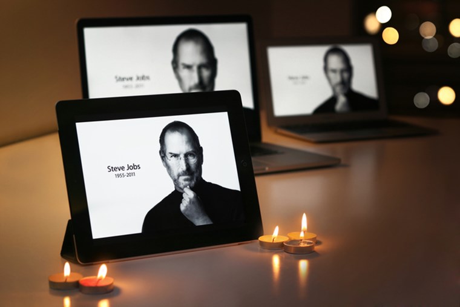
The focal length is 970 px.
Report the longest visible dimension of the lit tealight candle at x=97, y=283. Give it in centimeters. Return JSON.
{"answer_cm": 3.6}
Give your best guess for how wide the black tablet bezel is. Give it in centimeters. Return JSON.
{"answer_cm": 22.3}
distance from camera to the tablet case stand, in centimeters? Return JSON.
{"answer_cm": 113.4}
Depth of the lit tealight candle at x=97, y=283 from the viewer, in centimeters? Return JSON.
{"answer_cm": 103.0}
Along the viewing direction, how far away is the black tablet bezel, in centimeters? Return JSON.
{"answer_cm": 117.1}
